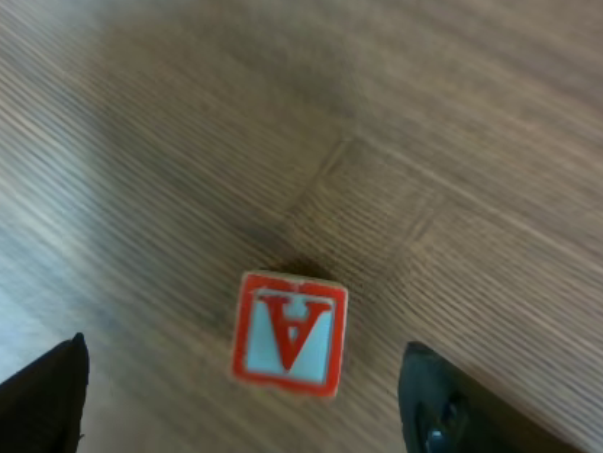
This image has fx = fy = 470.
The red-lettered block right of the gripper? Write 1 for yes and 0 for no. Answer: 1
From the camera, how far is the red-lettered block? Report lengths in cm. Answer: Roughly 12.9 cm from the viewpoint.
